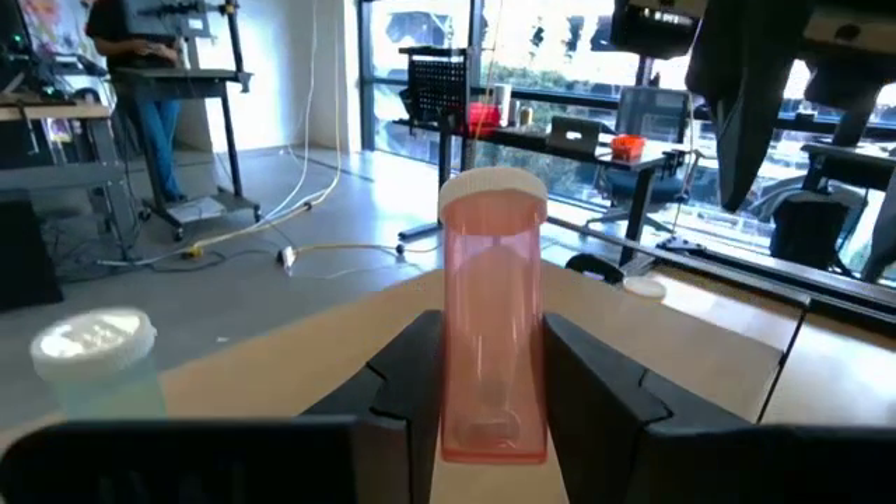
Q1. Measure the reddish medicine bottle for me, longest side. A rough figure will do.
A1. 67mm

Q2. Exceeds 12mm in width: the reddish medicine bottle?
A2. Yes

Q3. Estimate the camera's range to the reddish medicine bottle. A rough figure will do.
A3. 99mm

